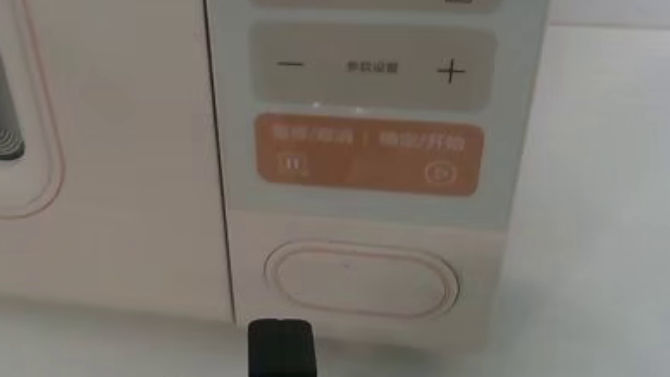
Prompt: How long is the button, as best you can tell, in m? Tell me briefly.
Response: My estimate is 0.058 metres.

Prompt: how far away is the orange key from the camera in this shot
(Unit: m) Tell me briefly.
Response: It's about 0.181 metres away.

Prompt: Before I go further, how long is the orange key, in m? Tell me briefly.
Response: Probably 0.060 metres.

